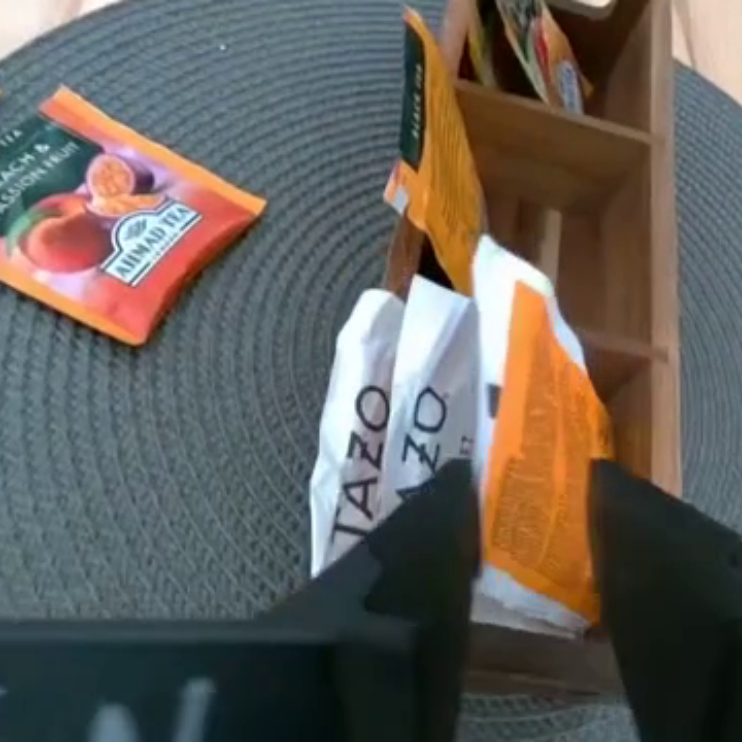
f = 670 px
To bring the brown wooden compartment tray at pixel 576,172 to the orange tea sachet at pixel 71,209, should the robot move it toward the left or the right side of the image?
left
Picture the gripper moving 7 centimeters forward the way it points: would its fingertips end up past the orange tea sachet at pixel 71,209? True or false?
false
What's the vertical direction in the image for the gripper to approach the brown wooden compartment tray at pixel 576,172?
up
